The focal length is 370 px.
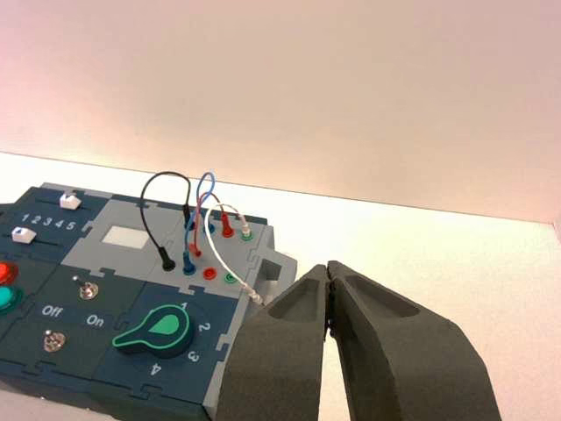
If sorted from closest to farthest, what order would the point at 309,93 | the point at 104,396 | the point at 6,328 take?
the point at 104,396
the point at 6,328
the point at 309,93

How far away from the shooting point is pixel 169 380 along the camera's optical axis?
32.3cm

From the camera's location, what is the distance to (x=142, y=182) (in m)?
0.603

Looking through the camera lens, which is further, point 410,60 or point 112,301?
point 410,60

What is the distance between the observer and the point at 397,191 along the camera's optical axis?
0.547 meters

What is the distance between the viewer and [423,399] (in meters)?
0.068

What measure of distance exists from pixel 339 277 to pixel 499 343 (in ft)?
1.307

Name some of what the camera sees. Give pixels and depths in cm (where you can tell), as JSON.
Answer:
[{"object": "green knob", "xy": [156, 330], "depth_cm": 33.2}, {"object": "blue wire", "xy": [186, 237]}, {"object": "black wire", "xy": [141, 205]}, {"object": "red-plugged wire", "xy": [227, 230]}]

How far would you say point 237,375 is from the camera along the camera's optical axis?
71 millimetres

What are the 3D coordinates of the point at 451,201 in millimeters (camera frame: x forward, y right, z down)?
(537, 255, -14)

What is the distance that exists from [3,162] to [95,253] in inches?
14.20

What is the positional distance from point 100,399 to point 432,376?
0.339 metres

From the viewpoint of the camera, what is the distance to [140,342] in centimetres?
32.4

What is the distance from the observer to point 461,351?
71 mm

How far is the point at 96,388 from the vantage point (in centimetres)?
32.2

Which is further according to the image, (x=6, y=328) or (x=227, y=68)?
(x=227, y=68)

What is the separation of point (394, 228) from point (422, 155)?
0.112m

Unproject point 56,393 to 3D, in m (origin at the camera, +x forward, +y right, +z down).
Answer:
(0.343, -0.197, 0.162)
